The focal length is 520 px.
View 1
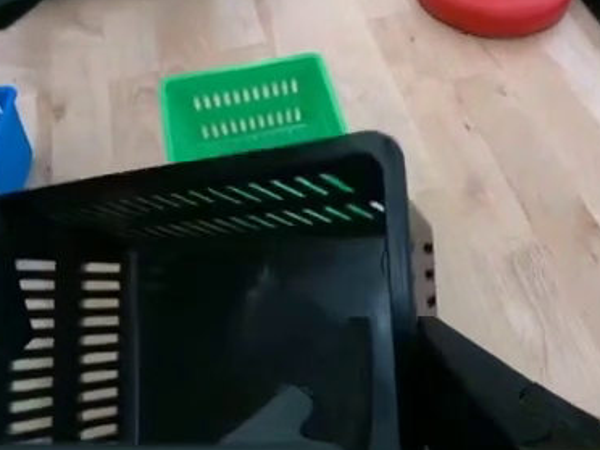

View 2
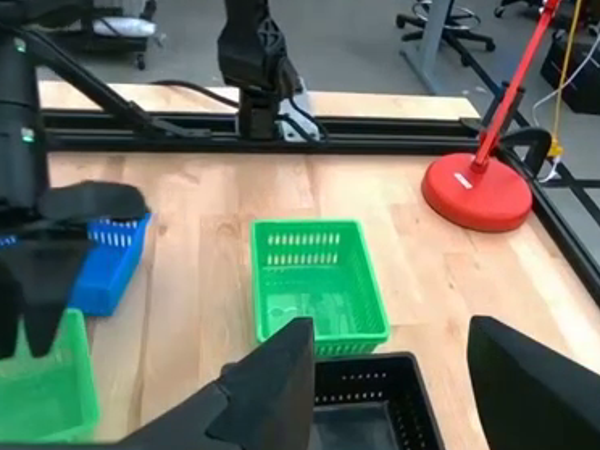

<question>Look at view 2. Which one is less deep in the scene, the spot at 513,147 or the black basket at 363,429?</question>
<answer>The black basket at 363,429</answer>
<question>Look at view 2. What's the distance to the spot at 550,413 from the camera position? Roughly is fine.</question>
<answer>Approximately 7 cm</answer>
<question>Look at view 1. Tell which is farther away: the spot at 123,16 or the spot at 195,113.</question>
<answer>The spot at 123,16</answer>
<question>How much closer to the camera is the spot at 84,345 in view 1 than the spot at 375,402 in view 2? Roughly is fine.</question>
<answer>25 cm</answer>
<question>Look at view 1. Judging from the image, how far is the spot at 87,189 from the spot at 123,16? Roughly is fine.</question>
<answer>Approximately 39 cm</answer>
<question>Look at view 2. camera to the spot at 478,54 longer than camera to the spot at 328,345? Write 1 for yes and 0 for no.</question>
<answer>1</answer>
